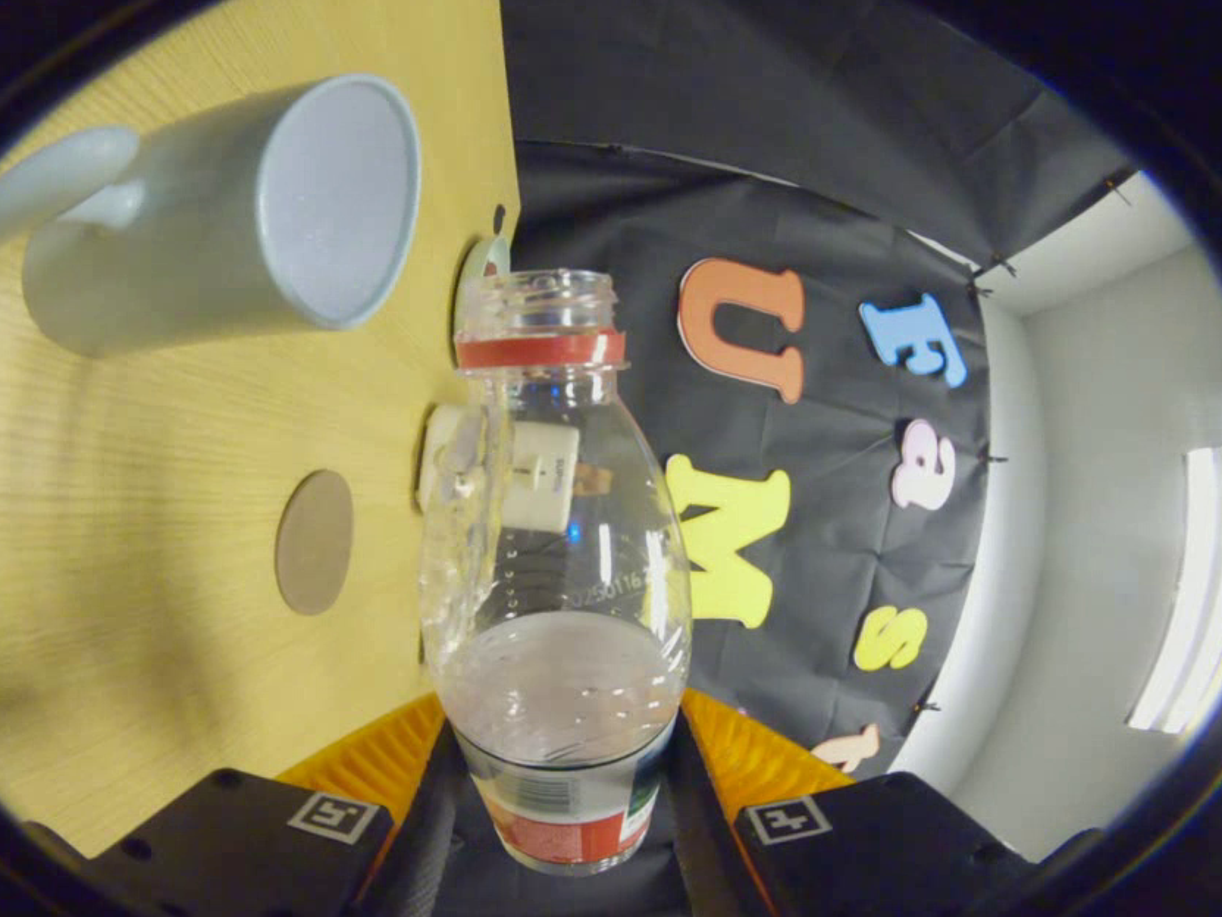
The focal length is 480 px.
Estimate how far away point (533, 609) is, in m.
0.089
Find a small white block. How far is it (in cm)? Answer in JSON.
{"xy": [539, 473], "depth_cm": 8.7}
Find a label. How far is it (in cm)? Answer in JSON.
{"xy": [572, 826], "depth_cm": 10.3}
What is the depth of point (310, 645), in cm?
28.6
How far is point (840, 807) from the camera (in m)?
0.061
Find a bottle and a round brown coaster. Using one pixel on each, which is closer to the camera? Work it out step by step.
Bottle: pixel (557, 575), depth ~ 8.8 cm
Round brown coaster: pixel (315, 542), depth ~ 29.2 cm
Compare the depths: 8.8 < 29.2
Closer to the camera: bottle
